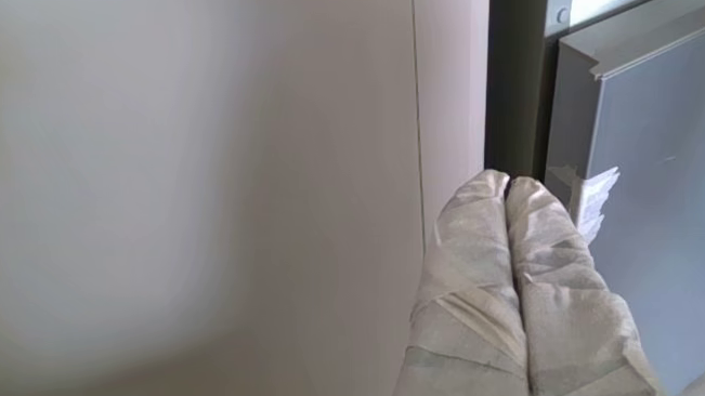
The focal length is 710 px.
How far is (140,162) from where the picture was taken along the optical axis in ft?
1.427

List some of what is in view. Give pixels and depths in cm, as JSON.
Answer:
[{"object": "white cabinet", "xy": [75, 167], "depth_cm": 41.6}]

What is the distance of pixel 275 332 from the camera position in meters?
0.590

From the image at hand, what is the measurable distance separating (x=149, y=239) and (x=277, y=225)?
9.2 centimetres

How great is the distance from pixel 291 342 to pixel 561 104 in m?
0.299

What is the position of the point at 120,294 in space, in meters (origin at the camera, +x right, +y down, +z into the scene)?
(-0.150, 0.064, 0.483)

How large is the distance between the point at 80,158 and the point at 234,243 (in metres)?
0.129

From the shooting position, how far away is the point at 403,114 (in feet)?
1.744

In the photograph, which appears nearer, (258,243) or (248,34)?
(248,34)

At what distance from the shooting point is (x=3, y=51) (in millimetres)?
364

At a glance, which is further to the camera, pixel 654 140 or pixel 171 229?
pixel 654 140

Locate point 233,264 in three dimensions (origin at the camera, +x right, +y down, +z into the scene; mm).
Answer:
(-84, 48, 521)

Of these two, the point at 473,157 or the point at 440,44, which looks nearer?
the point at 440,44

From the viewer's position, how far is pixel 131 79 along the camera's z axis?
40.4 centimetres

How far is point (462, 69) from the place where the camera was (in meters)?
0.540

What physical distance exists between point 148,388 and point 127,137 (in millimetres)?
219

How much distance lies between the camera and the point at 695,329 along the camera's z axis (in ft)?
3.121

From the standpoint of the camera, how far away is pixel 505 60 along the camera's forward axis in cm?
57.3
